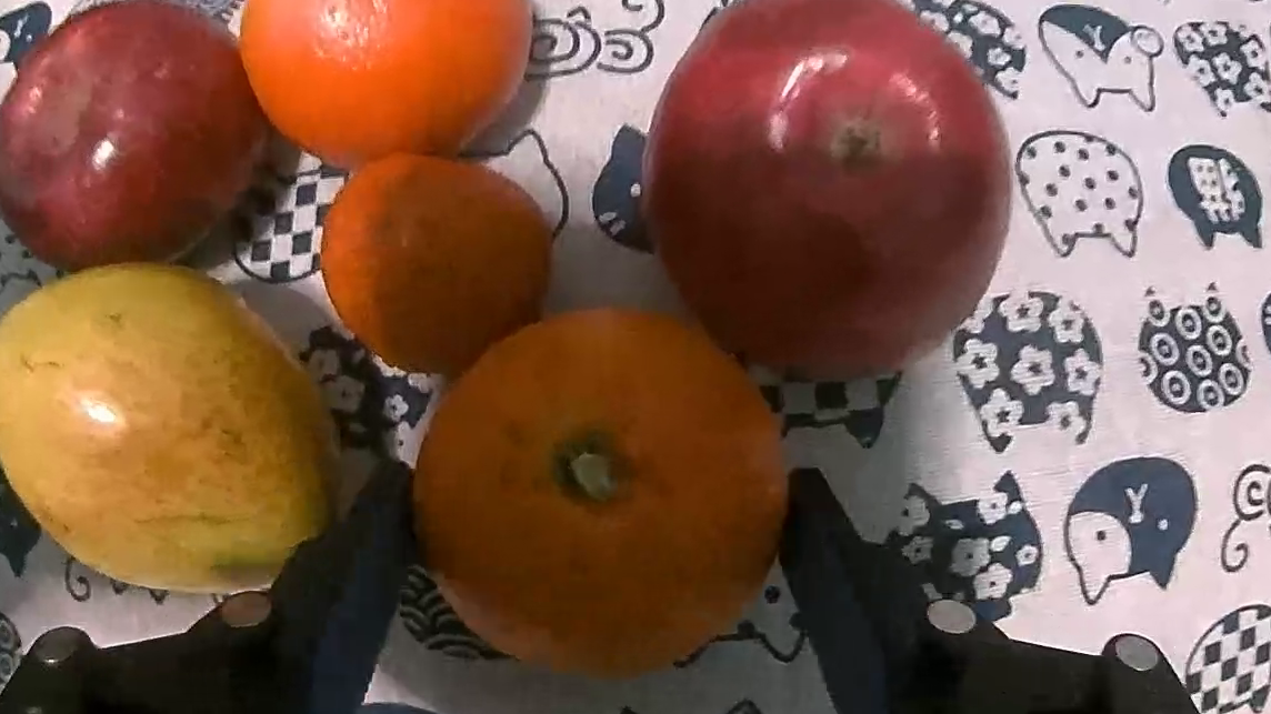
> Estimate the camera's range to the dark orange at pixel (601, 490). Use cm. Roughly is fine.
9 centimetres.
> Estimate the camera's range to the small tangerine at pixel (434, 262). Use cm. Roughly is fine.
12 centimetres.
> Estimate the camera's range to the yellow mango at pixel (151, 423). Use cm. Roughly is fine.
9 centimetres.
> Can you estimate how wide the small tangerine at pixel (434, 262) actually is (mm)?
44 millimetres.
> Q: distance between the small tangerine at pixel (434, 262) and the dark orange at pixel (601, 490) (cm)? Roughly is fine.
5 centimetres.
